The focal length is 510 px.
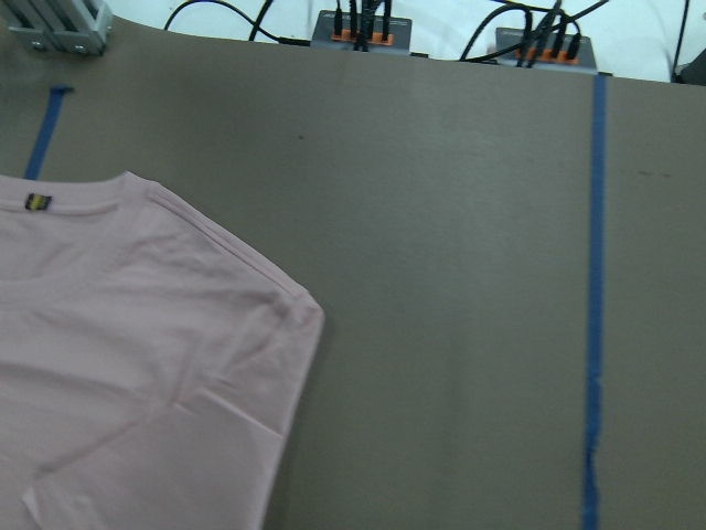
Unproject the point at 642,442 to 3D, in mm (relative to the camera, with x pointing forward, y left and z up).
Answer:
(315, -178, -111)

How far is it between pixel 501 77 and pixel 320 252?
0.193m

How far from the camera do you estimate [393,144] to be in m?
0.371

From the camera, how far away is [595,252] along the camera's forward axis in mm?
349

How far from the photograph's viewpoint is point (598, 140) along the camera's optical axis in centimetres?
37.2

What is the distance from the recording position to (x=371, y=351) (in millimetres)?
330

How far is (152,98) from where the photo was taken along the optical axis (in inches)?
14.98

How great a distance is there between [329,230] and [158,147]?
5.51 inches

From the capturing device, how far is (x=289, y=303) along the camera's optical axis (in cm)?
33.8

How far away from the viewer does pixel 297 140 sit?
0.372 metres

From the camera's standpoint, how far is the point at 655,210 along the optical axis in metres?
0.358

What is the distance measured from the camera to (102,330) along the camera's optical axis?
33.3 centimetres

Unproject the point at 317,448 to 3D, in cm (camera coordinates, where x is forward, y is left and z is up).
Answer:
(31.4, 2.3, -11.4)

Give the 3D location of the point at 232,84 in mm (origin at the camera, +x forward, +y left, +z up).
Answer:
(384, 92, 135)

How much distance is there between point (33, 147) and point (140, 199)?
0.092 meters

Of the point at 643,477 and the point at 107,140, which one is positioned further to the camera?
the point at 107,140

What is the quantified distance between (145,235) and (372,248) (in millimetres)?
156

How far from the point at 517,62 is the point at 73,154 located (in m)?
0.379

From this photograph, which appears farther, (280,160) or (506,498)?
(280,160)

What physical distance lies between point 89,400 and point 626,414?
33.7 centimetres

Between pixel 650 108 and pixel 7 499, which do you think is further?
pixel 650 108
